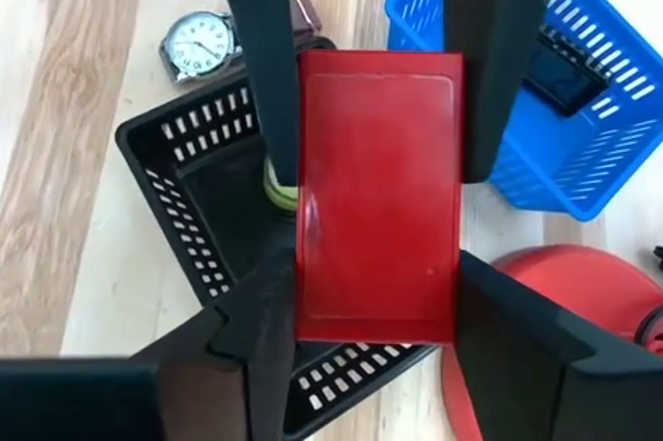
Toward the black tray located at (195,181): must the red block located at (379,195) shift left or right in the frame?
left
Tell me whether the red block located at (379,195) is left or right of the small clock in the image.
right
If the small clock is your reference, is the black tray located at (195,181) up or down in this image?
down
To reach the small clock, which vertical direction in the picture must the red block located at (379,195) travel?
up
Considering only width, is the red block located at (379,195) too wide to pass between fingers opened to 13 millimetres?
yes
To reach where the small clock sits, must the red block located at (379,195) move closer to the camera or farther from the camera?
farther
